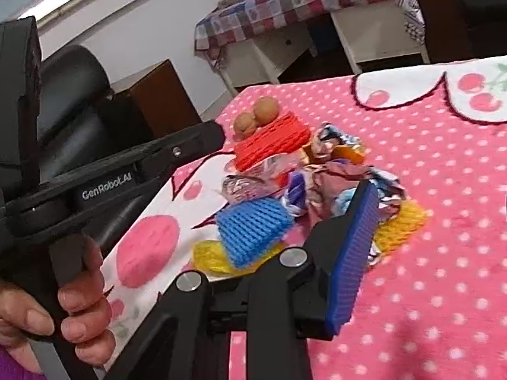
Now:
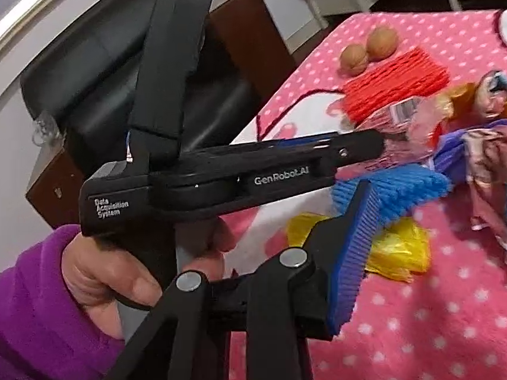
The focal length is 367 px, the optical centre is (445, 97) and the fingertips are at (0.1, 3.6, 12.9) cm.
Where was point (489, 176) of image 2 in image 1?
[319, 198]
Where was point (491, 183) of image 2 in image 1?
[321, 203]
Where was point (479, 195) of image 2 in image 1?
[315, 213]
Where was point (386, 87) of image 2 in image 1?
[263, 145]
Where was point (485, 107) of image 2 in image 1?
[316, 150]
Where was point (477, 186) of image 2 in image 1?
[313, 206]
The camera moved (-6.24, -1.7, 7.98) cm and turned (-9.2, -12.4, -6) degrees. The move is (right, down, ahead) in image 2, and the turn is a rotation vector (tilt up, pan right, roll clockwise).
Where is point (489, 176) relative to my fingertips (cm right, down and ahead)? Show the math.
Same point in image 1: (319, 198)
Lens distortion: too large to triangulate
Depth by eye ≈ 18.6 cm
Right of the camera = (x - centre x) · depth / focal length = (489 - 445) · 18.6 / 367 = 2.2 cm
Down from the camera = (y - centre y) · depth / focal length = (176 - 97) · 18.6 / 367 = 4.0 cm
Offset = (right, down, depth) - fingertips = (2.2, 4.0, 18.6) - (0.1, 3.6, 12.9) = (2.1, 0.4, 5.7) cm
Between the fingers? no
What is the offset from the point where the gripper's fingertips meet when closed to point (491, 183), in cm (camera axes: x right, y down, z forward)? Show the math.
Same point in image 1: (321, 203)
Lens distortion: too large to triangulate
Depth by eye ≈ 18.4 cm
Right of the camera ≈ 2.4 cm
Down from the camera ≈ 4.5 cm
Offset = (right, down, depth) - fingertips = (2.4, 4.5, 18.4) - (0.1, 3.6, 12.9) = (2.3, 0.9, 5.5) cm
Between the fingers? no
